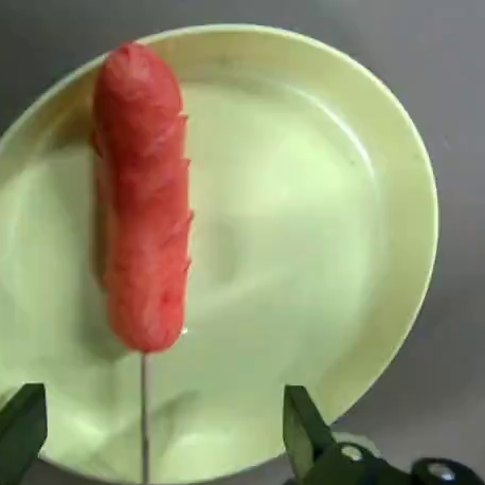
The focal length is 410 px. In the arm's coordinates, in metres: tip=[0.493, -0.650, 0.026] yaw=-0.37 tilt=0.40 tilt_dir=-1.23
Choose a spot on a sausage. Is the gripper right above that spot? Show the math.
Sausage: pixel (142, 201)
Spot straight below the gripper: (157, 359)
Error right in the image ≈ -0.005 m
Error up in the image ≈ 0.074 m
Image right, in the arm's axes = (cos(yaw), sin(yaw)) = (cos(-0.37), sin(-0.37)) = (0.932, -0.362)
Image up, in the arm's axes = (-sin(yaw), cos(yaw)) = (0.362, 0.932)
Move = error right × image right + error up × image up = -0.005 × (0.932, -0.362) + 0.074 × (0.362, 0.932) = (0.022, 0.071) m
New position = tip + move = (0.493, -0.650) + (0.022, 0.071) = (0.515, -0.579) m
Distance to move = √(0.022² + 0.071²) = 0.074 m
Lined up (within 0.02 m)? 0.074 ≥ 0.02, so no
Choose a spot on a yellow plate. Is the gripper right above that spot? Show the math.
Yellow plate: pixel (293, 265)
Spot straight below the gripper: (157, 359)
Error right in the image ≈ 0.060 m
Error up in the image ≈ 0.035 m
Image right, in the arm's axes = (cos(yaw), sin(yaw)) = (cos(-0.37), sin(-0.37)) = (0.932, -0.362)
Image up, in the arm's axes = (-sin(yaw), cos(yaw)) = (0.362, 0.932)
Move = error right × image right + error up × image up = 0.060 × (0.932, -0.362) + 0.035 × (0.362, 0.932) = (0.069, 0.011) m
New position = tip + move = (0.493, -0.650) + (0.069, 0.011) = (0.562, -0.639) m
Distance to move = √(0.069² + 0.011²) = 0.070 m
Lined up (within 0.02 m)? 0.070 ≥ 0.02, so no
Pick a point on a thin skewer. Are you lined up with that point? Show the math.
Thin skewer: pixel (146, 423)
Spot straight below the gripper: (157, 359)
Error right in the image ≈ -0.007 m
Error up in the image ≈ -0.029 m
Image right, in the arm's axes = (cos(yaw), sin(yaw)) = (cos(-0.37), sin(-0.37)) = (0.932, -0.362)
Image up, in the arm's axes = (-sin(yaw), cos(yaw)) = (0.362, 0.932)
Move = error right × image right + error up × image up = -0.007 × (0.932, -0.362) + (-0.029) × (0.362, 0.932) = (-0.017, -0.024) m
New position = tip + move = (0.493, -0.650) + (-0.017, -0.024) = (0.476, -0.674) m
Distance to move = √((-0.017)² + (-0.024)²) = 0.029 m
Lined up (within 0.02 m)? 0.029 ≥ 0.02, so no
